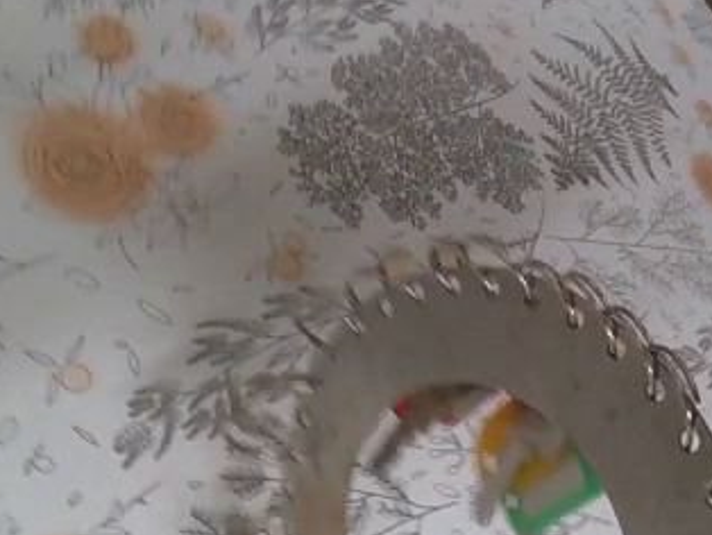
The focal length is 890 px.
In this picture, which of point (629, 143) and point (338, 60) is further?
point (629, 143)

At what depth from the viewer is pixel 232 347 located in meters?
0.308

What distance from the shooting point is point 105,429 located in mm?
274

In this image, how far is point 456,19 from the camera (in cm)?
45.7

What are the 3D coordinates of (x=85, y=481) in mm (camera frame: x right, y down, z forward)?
(-79, 63, 264)

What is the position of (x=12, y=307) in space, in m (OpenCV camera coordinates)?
(-0.104, 0.012, 0.278)

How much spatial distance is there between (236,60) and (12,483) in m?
0.191

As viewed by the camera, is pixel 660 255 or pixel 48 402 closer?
pixel 48 402

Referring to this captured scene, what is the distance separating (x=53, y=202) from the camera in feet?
0.986

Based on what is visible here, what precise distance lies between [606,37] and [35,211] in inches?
14.19

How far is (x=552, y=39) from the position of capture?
49.3cm

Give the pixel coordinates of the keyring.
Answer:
(502, 329)

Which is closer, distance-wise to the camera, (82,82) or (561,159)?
(82,82)

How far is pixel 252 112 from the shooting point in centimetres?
36.1

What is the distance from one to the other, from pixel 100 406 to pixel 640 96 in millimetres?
371

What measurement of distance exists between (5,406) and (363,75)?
0.705ft

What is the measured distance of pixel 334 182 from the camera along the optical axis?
36.5 cm

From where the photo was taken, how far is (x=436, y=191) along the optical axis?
39.3 centimetres
